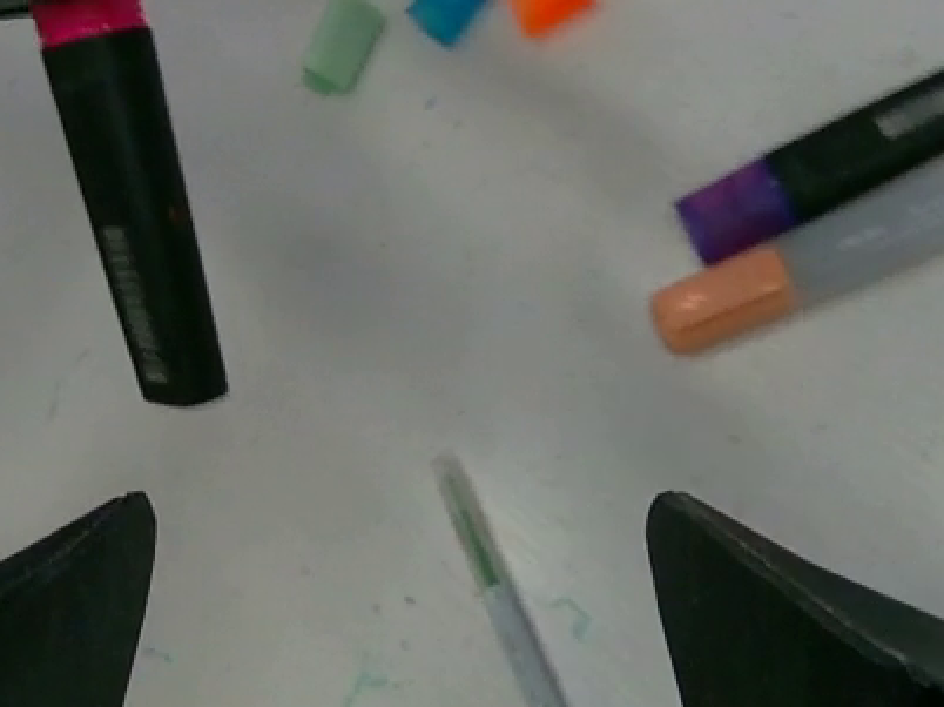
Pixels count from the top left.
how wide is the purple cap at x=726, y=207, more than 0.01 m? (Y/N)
Y.
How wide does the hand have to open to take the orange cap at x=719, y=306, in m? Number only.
0.024
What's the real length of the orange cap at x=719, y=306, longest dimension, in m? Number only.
0.045
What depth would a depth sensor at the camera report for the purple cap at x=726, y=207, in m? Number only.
0.305
